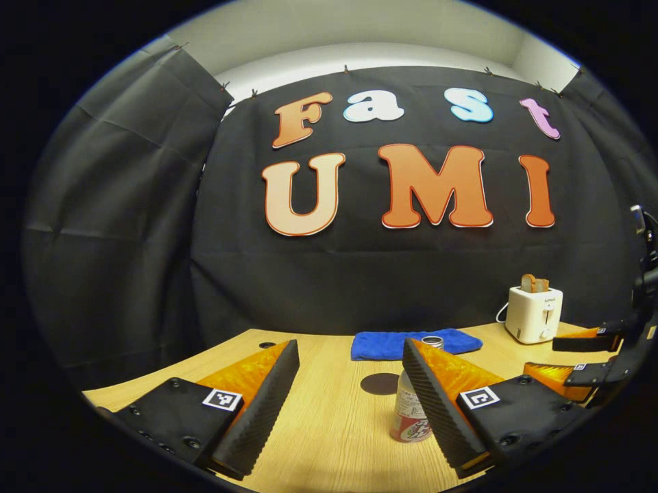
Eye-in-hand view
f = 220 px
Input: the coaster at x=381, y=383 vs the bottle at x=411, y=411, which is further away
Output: The coaster is farther.
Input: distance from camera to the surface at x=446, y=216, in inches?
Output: Somewhere near 22 in.
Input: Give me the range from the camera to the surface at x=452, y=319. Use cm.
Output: It's 57 cm away.
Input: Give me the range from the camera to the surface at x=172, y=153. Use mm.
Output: The camera is 629 mm from the surface at x=172, y=153.
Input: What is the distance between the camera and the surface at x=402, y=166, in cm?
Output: Depth: 60 cm.
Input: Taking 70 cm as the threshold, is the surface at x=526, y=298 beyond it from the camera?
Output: no
